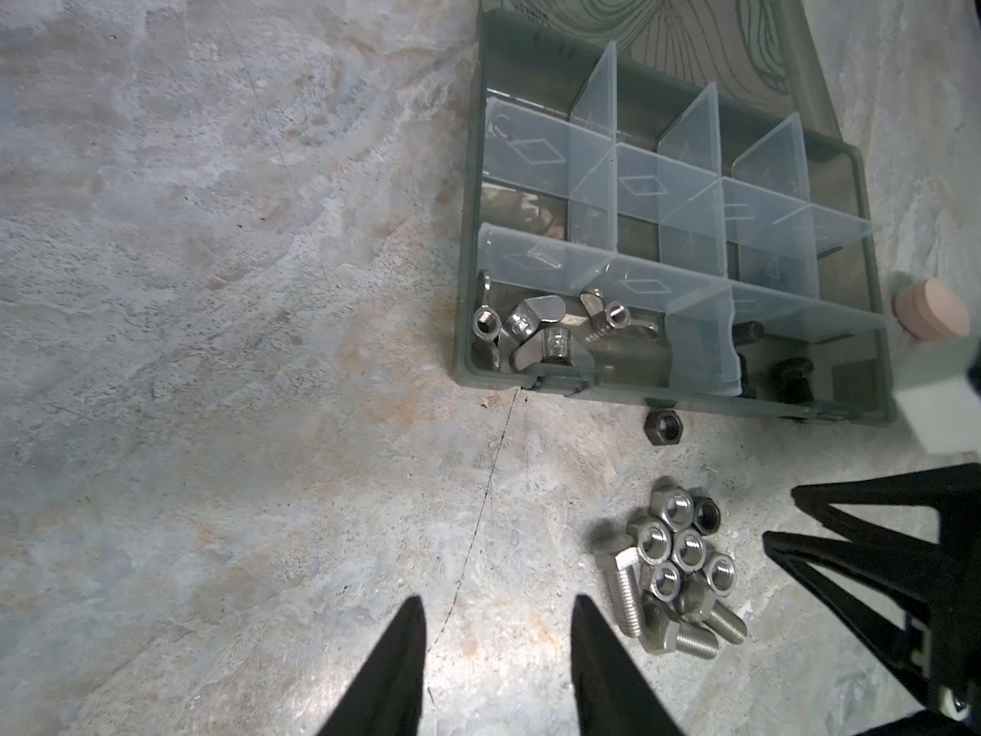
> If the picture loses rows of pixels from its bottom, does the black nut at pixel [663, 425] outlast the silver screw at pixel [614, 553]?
Yes.
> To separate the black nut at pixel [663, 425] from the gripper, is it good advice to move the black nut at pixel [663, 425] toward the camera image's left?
No.
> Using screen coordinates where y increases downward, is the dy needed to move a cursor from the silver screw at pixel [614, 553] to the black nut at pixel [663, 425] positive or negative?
Negative.
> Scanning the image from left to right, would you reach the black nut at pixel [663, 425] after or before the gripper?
After.
